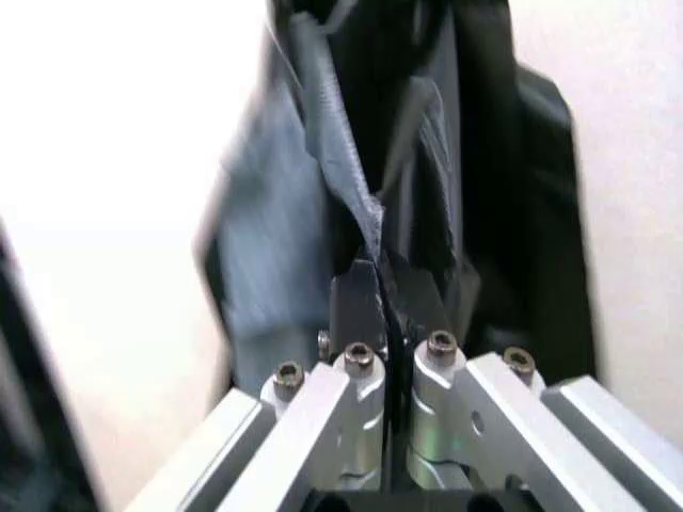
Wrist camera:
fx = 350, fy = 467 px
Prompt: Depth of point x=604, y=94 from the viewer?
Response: The depth is 22.6 centimeters.

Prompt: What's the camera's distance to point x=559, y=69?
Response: The camera is 23.4 centimeters from point x=559, y=69.

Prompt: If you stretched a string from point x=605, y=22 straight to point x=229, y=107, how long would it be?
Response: Best guess: 31.0 centimeters.

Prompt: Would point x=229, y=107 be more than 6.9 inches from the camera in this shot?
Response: Yes

